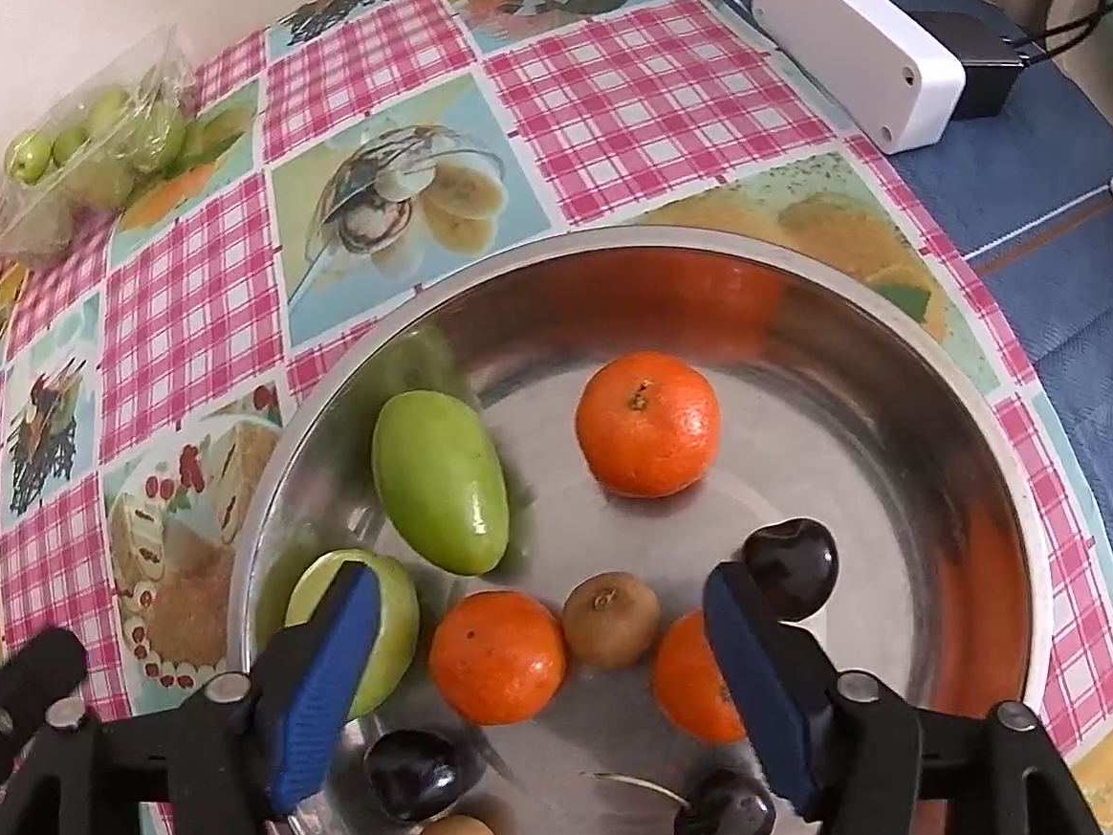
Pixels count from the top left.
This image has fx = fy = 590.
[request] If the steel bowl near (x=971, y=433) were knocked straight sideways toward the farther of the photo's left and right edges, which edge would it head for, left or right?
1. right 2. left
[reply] 2
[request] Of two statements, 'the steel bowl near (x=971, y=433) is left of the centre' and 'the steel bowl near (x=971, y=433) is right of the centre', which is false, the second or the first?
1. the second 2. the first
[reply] 2
